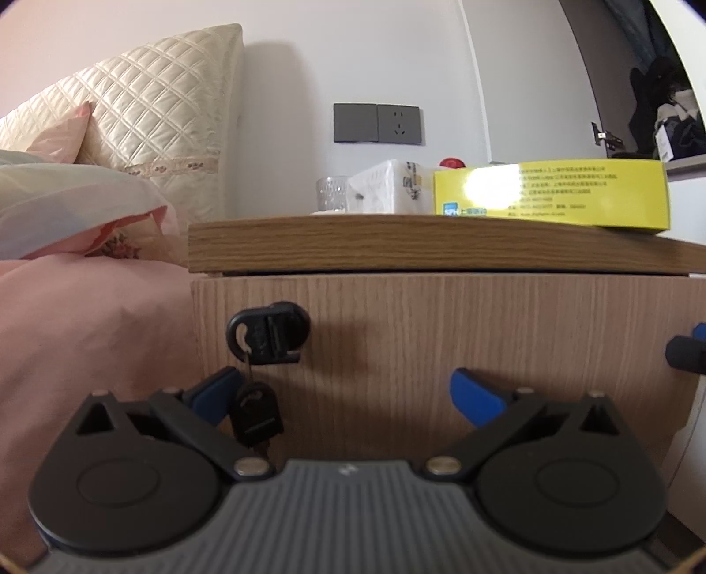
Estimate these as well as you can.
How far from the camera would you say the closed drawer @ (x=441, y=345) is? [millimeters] 153 millimeters.
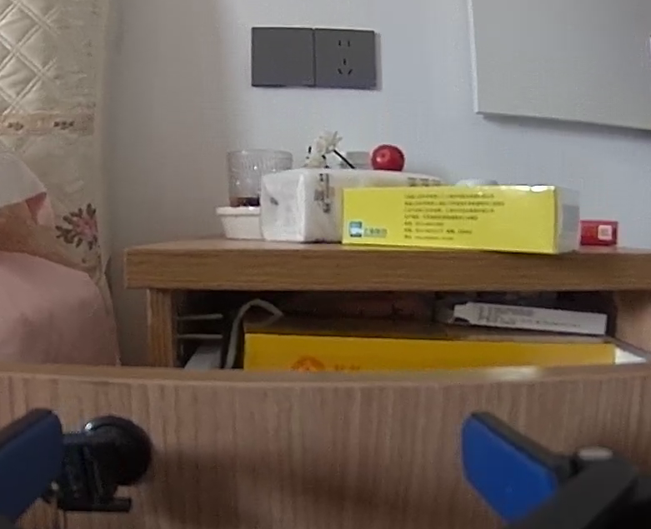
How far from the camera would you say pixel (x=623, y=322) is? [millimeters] 450 millimeters.
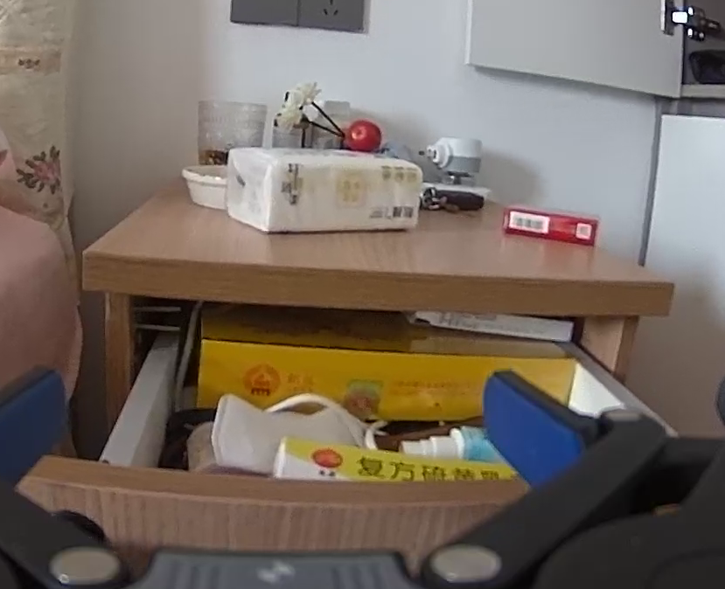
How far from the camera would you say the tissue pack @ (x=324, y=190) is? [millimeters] 476 millimeters.
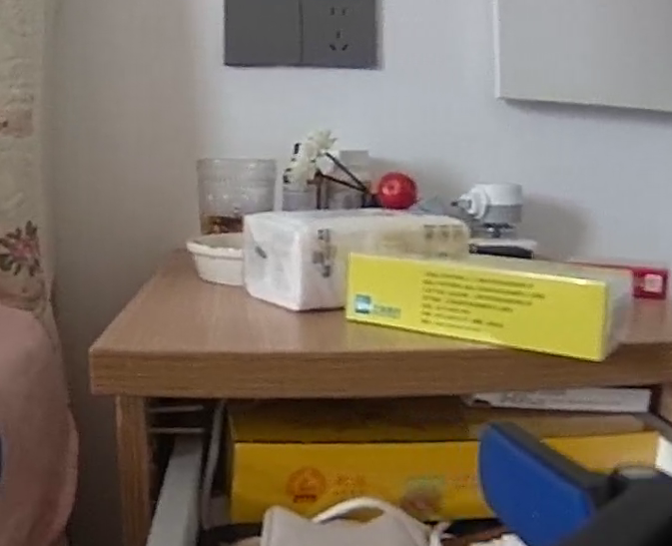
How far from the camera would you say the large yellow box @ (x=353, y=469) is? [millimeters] 400 millimeters.
